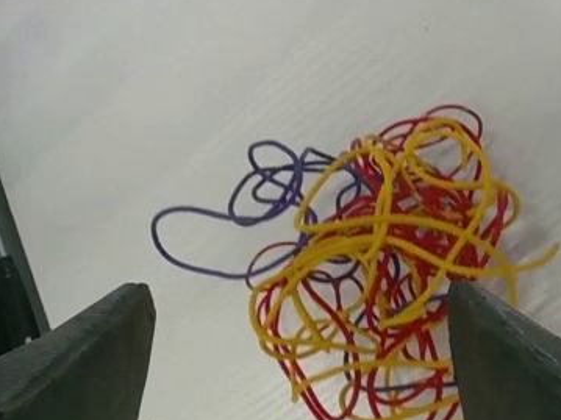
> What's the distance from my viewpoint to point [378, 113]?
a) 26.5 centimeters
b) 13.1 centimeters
a
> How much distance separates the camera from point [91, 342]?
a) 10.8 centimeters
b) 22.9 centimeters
a
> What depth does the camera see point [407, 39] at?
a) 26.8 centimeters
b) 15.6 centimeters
a
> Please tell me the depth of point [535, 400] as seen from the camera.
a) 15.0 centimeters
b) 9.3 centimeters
b
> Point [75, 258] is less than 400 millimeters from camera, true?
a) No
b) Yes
b
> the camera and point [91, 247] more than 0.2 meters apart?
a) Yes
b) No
a
